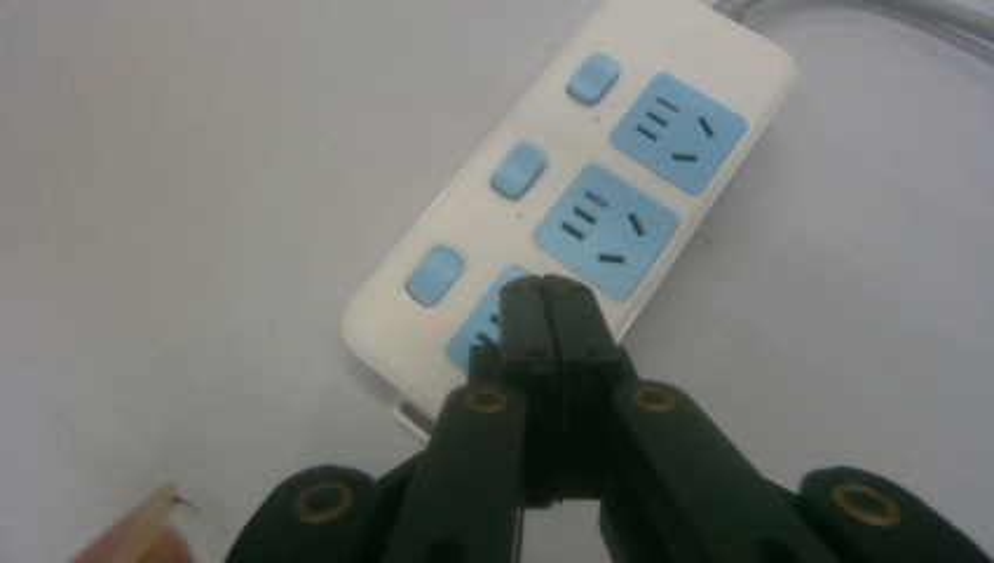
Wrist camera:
Q1. Estimate the small blue switch near column 437, row 275's real width, not how big it looks in the image.
A1. Approximately 11 mm

Q2. How long do you think the small blue switch near column 437, row 275 is?
A2. Approximately 18 mm

Q3. i need the depth for the small blue switch near column 437, row 275
A3. Approximately 152 mm

